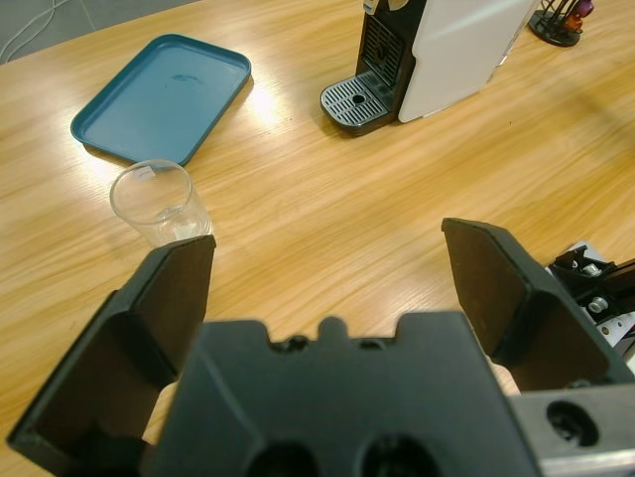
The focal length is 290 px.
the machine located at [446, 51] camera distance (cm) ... 35
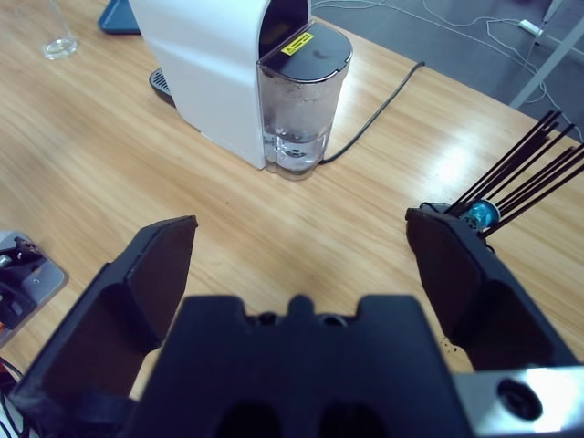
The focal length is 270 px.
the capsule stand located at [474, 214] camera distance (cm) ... 29
